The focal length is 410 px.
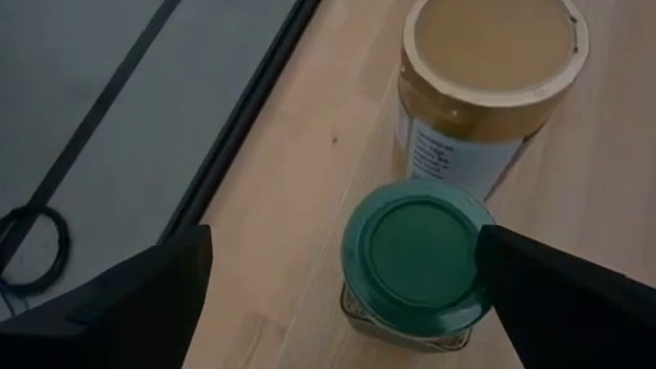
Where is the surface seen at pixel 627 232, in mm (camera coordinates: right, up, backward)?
(154, -24, -217)

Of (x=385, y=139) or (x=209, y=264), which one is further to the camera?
(x=385, y=139)

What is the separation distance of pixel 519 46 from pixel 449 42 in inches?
0.86

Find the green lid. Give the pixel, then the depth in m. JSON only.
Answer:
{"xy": [470, 246], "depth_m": 0.113}

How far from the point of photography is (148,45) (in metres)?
1.582

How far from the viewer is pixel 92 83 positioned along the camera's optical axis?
1.538 meters

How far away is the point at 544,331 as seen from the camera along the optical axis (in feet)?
0.278

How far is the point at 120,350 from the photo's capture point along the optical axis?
64mm

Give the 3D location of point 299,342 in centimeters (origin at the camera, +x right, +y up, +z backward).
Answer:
(-1.5, -8.2, -21.4)

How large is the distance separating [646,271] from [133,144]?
4.821ft

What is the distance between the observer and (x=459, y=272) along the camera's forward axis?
0.363 ft

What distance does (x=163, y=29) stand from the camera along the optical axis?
1.601m

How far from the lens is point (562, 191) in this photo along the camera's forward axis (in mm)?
229

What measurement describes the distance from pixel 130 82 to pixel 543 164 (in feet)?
5.224

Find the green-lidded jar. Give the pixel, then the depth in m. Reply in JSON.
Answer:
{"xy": [418, 257], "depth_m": 0.114}

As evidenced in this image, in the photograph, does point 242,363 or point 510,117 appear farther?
point 242,363

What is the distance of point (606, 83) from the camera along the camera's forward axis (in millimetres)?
252

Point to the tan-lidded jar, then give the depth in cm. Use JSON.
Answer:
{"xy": [493, 61], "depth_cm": 13.3}

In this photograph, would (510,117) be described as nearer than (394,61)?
Yes

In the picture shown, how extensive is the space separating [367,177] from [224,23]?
1528 mm
